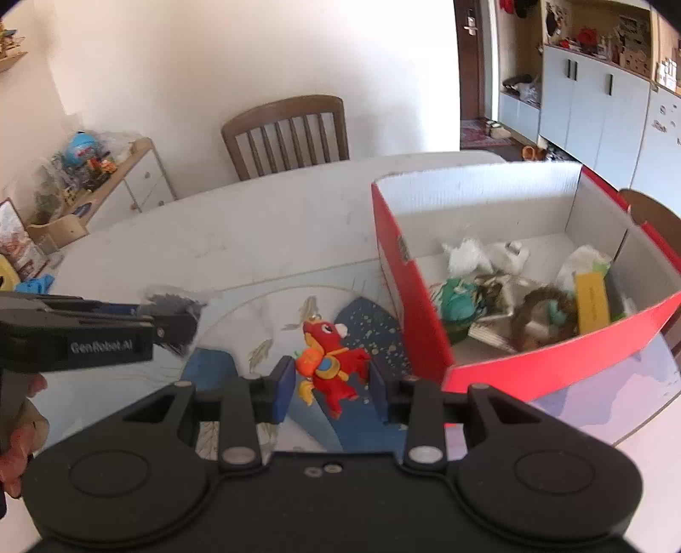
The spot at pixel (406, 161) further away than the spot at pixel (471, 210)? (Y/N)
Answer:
Y
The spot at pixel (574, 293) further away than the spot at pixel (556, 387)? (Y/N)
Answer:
Y
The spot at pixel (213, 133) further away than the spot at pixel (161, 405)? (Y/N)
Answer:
Y
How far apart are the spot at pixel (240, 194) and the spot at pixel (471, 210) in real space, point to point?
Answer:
roughly 42.2 cm
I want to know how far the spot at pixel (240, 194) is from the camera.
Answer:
roughly 56.8 cm
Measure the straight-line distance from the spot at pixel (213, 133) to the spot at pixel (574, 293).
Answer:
roughly 128.5 cm
